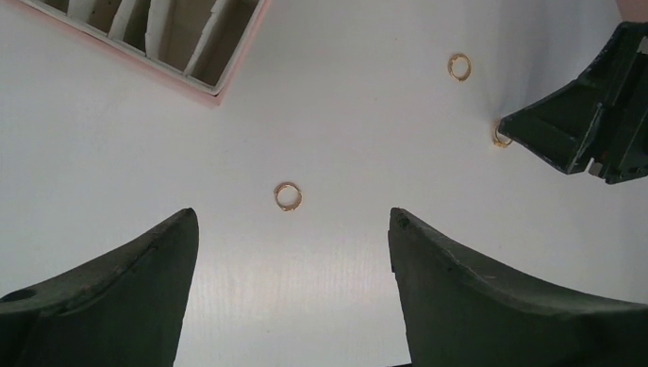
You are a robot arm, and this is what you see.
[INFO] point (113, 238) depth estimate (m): 0.276
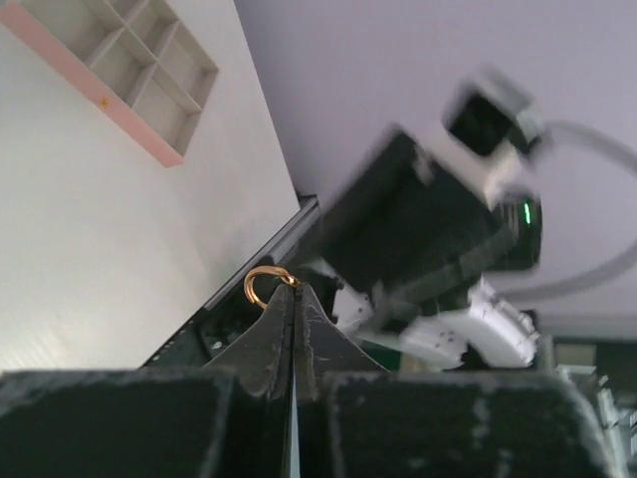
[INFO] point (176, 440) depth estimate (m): 0.030
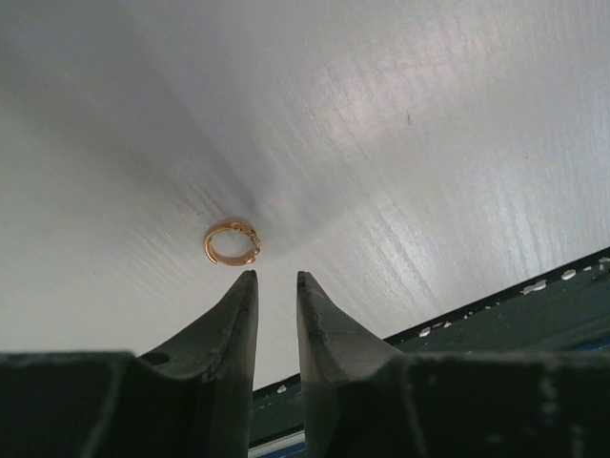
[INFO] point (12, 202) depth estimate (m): 0.135
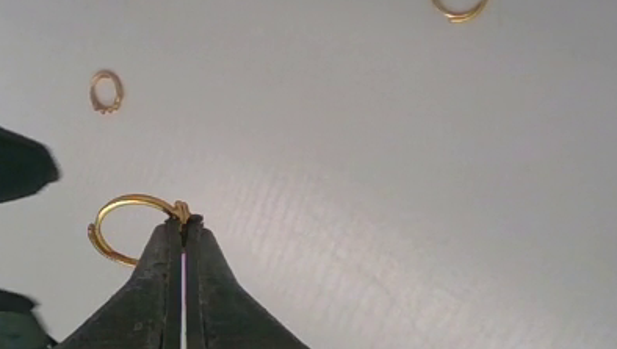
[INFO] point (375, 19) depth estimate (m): 0.282
